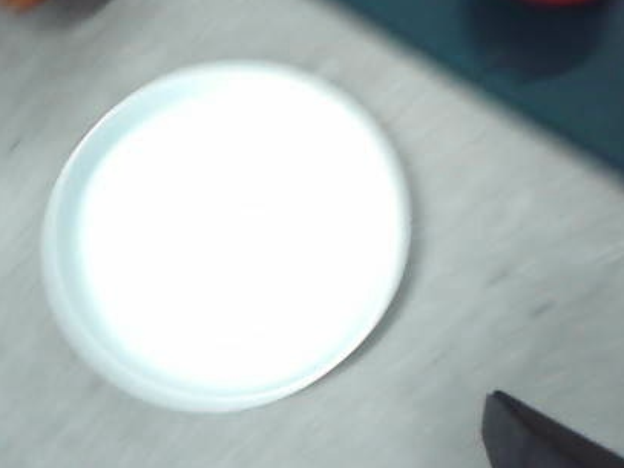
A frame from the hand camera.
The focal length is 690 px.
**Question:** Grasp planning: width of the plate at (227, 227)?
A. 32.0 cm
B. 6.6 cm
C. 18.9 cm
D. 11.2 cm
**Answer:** C. 18.9 cm

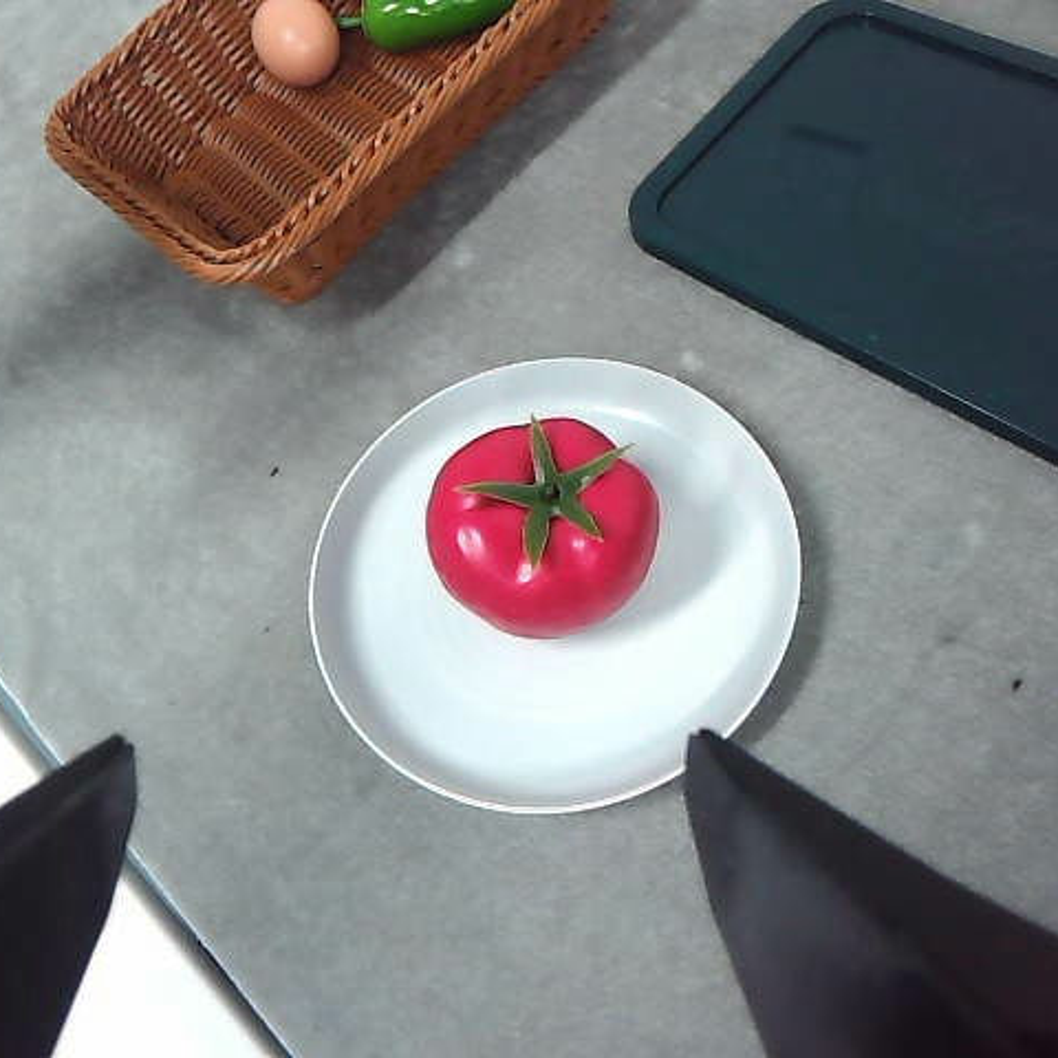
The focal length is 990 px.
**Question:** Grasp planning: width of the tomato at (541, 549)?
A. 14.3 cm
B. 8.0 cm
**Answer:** B. 8.0 cm

